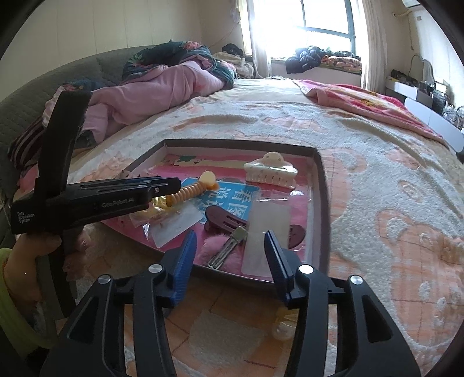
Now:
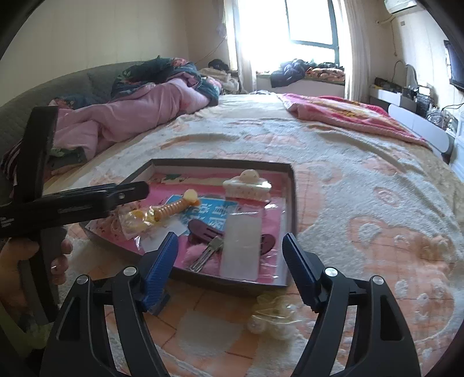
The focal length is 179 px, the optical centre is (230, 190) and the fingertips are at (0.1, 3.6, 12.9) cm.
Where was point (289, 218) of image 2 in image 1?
[318, 208]
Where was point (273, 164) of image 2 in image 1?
[297, 147]
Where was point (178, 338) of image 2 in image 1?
[190, 344]
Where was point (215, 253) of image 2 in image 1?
[238, 246]
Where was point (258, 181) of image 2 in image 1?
[283, 165]
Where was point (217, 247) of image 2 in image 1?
[240, 239]
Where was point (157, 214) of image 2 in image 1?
[170, 199]
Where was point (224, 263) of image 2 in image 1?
[248, 258]
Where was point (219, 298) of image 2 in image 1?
[239, 298]
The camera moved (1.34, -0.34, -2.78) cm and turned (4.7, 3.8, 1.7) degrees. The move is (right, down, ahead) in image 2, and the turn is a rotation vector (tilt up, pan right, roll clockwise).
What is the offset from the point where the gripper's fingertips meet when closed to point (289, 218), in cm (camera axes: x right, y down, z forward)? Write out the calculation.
Same point in image 1: (318, 208)
Lens distortion: too large to triangulate
Depth ≈ 22.0 cm
Right of the camera ≈ 7.7 cm
Down from the camera ≈ 3.6 cm
From the fingertips = (right, down, depth) − fingertips = (7.7, 3.6, 22.0) − (0.1, 3.6, 12.9) = (7.6, 0.0, 9.1) cm
Is that point where the fingertips would close? no
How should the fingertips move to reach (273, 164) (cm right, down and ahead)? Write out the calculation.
Same point in image 1: (297, 147)
Lens distortion: small
With the camera's turn undone = (297, 147) rotated by (-4.7, -3.8, -1.7) degrees = (282, 161)
Shift in x = 282 − 273 = 9 px, too small to triangulate
Depth ≈ 30.7 cm
Right of the camera ≈ 7.6 cm
Down from the camera ≈ -4.7 cm
From the fingertips = (right, down, depth) − fingertips = (7.6, -4.7, 30.7) − (0.1, 3.6, 12.9) = (7.5, -8.3, 17.8) cm
Is that point where the fingertips would close? no
